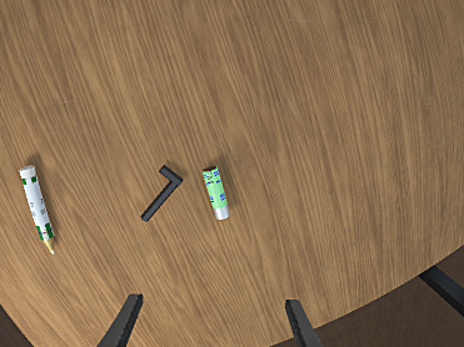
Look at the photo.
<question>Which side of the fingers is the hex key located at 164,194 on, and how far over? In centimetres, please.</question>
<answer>Left by 4.9 cm.</answer>
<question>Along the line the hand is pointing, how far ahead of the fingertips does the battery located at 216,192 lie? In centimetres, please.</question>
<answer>Approximately 15.3 cm.</answer>
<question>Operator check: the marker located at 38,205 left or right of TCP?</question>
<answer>Left.</answer>
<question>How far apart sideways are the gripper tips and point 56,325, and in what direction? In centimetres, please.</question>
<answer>Left by 20.3 cm.</answer>
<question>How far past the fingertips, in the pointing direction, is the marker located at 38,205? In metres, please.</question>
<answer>Approximately 0.131 m.</answer>
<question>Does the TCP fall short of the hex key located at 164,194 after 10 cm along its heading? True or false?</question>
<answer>True.</answer>
